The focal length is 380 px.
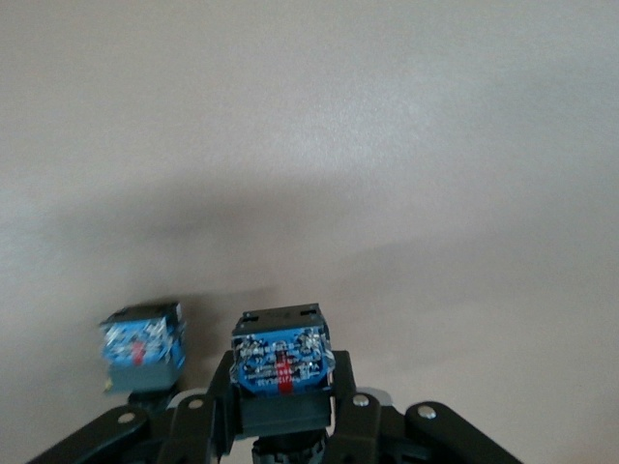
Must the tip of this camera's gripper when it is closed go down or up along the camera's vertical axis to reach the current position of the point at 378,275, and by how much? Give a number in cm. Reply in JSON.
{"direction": "up", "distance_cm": 3.5}

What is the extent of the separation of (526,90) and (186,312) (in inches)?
9.22

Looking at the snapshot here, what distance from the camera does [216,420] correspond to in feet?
0.373

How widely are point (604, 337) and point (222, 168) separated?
259 millimetres

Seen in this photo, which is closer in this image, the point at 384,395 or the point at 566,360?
the point at 384,395

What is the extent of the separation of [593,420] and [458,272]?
142mm

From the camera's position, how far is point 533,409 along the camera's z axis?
9.56 inches

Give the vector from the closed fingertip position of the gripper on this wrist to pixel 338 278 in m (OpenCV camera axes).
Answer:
(0.027, -0.033, 0.059)

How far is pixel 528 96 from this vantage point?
0.210 metres

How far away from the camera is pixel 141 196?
0.688 ft

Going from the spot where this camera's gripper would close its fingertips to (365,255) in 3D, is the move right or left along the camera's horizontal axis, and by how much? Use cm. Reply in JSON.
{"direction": "right", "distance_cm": 4.2}

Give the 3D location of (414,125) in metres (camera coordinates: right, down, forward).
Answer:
(0.058, -0.061, 0.210)

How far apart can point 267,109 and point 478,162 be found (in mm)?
124

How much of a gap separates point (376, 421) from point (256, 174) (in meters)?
0.144

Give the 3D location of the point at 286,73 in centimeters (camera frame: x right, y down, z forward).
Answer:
(-1.4, -8.7, 20.2)

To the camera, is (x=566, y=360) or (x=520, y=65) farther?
(x=566, y=360)

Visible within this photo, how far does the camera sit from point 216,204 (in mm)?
212

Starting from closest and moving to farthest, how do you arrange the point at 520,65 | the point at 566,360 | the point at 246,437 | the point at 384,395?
1. the point at 246,437
2. the point at 384,395
3. the point at 520,65
4. the point at 566,360

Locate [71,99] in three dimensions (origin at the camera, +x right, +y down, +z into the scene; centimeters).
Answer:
(-12.9, -7.2, 19.9)

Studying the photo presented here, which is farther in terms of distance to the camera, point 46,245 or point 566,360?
point 566,360

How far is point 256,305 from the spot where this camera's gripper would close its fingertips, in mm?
65

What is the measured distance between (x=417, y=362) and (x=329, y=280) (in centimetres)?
7.7

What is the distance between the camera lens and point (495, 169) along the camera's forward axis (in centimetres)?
21.6

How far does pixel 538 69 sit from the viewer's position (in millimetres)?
207

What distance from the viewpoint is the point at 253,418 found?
13.2 cm

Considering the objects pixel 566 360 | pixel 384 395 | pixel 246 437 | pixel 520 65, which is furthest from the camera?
pixel 566 360

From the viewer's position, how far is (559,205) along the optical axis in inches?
8.70
